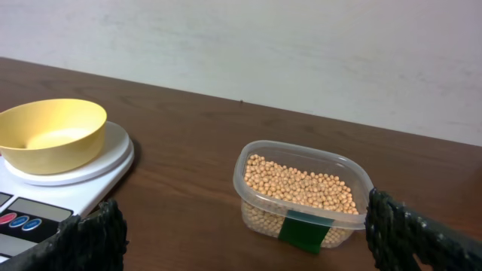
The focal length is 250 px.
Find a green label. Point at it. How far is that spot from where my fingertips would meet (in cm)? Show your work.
Where the fingertips would meet: pixel (238, 223), depth ~ 9.5 cm
Green label: pixel (303, 233), depth ~ 26.3 cm
Ahead = object depth - fingertip depth = 26.3 - 9.5 = 16.8 cm
Right of the fingertips ~ 7.1 cm
Down from the fingertips ~ 7.3 cm
Straight-line distance = sqrt(ahead**2 + right**2 + down**2) = sqrt(16.8**2 + 7.1**2 + 7.3**2) = 19.6 cm
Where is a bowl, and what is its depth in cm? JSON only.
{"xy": [53, 129], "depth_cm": 32.8}
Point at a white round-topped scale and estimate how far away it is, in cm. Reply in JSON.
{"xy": [116, 150], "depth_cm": 33.1}
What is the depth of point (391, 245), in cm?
7.3
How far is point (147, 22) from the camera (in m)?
0.566
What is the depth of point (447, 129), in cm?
57.6
